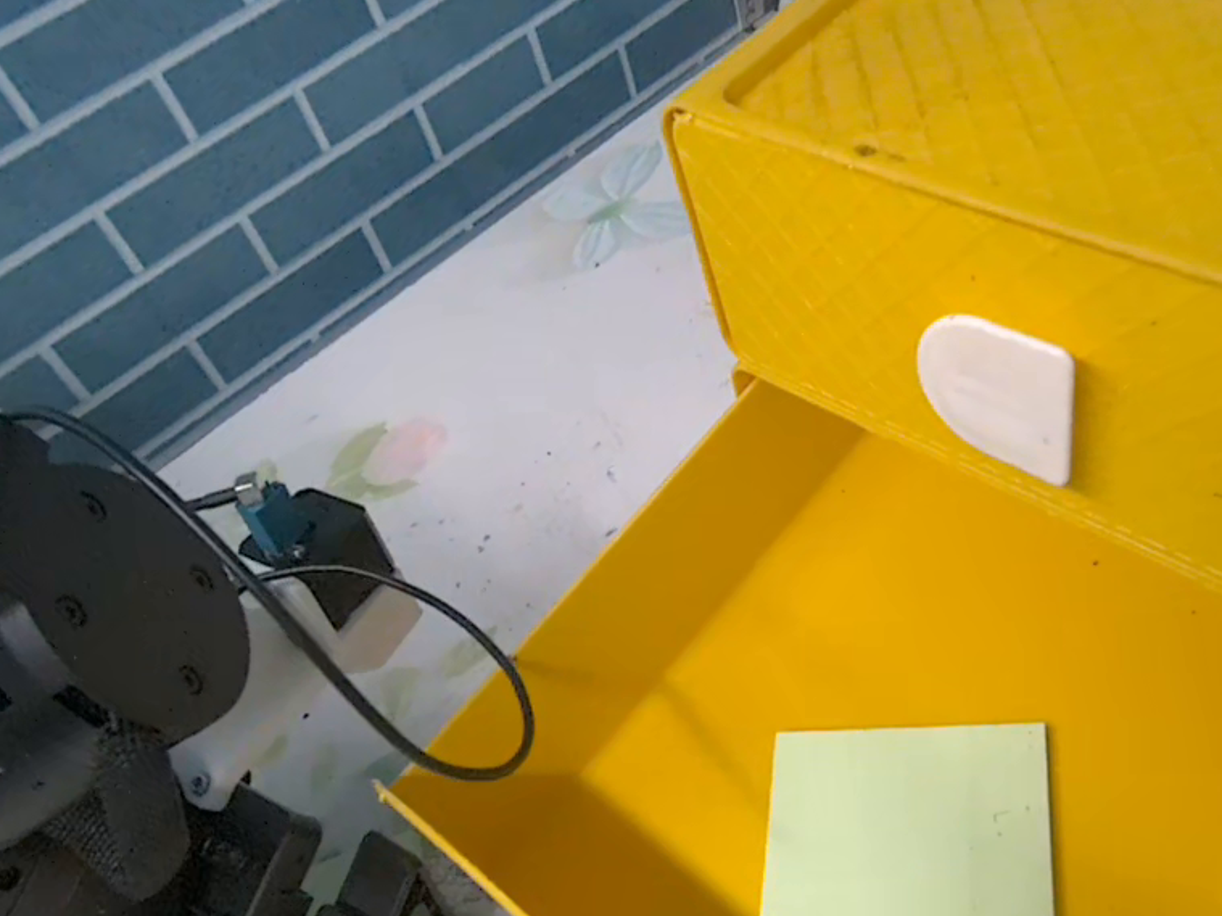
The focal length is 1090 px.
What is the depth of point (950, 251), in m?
0.22
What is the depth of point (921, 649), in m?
0.33
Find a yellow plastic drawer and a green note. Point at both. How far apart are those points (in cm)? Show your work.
Yellow plastic drawer: at (833, 586), depth ≈ 34.4 cm
Green note: at (908, 828), depth ≈ 29.6 cm
Offset across the image ≈ 6.4 cm
Depth offset = 34.4 - 29.6 = 4.8 cm
Total distance = √(offset across the image² + depth offset²) = √(6.4² + 4.8²) = 8.0 cm
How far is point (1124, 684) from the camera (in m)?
0.30
